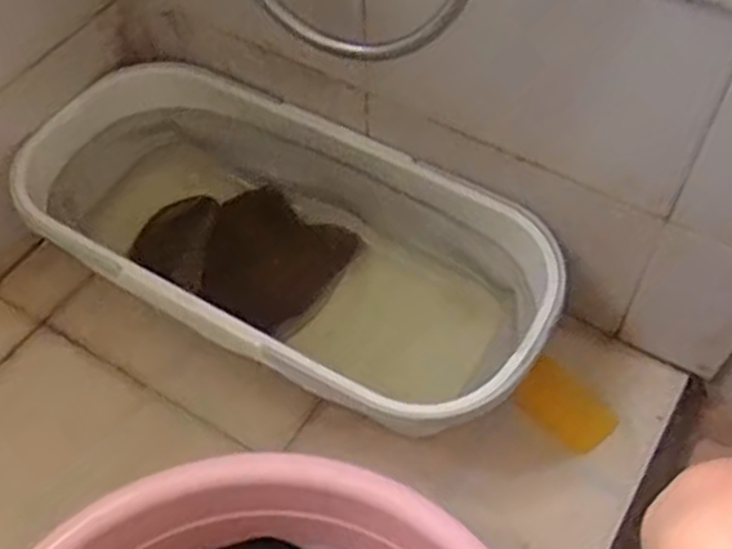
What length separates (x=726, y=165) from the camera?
0.636 metres

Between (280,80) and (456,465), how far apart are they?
0.419 meters

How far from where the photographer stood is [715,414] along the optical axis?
883mm

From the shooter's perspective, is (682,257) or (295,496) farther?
(682,257)

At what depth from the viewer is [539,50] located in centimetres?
67.0

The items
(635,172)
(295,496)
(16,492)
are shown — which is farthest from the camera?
(16,492)

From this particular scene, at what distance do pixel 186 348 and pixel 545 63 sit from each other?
0.452 metres

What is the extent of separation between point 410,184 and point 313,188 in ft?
0.412

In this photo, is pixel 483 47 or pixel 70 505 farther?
pixel 70 505

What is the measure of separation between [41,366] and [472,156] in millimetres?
472

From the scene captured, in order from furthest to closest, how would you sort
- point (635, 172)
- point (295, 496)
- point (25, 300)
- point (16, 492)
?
point (25, 300) > point (16, 492) > point (635, 172) > point (295, 496)

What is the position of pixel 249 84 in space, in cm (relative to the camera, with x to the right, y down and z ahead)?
(-12.3, -20.0, 88.6)

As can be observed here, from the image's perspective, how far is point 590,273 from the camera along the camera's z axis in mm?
826

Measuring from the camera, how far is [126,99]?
0.893 m

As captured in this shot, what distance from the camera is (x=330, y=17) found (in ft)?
2.376

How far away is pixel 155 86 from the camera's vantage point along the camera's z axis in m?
0.892

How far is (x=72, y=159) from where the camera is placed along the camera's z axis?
2.962 feet

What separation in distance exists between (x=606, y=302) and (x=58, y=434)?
55.0cm

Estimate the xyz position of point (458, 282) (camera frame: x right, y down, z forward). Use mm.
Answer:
(95, 9, 866)

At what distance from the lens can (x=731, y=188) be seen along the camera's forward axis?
2.128ft

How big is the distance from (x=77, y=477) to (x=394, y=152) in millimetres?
432

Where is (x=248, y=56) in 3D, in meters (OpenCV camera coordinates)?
(-0.120, -0.223, 0.860)

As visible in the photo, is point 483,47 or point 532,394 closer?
point 483,47
